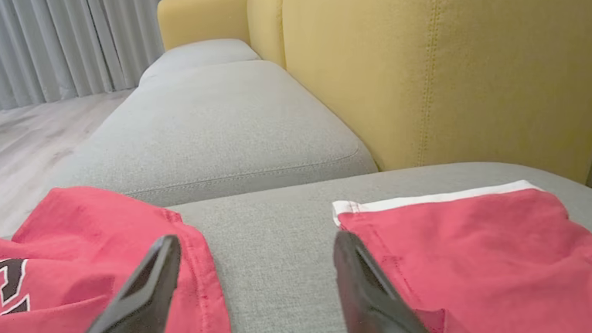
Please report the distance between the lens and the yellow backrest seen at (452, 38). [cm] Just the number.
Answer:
51.9
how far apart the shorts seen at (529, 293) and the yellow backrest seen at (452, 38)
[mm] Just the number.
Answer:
407
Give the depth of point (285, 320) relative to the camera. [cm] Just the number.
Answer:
22.5
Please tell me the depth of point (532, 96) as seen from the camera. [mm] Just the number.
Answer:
554
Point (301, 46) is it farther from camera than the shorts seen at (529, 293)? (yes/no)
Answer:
yes
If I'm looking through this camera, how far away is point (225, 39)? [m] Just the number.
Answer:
2.449
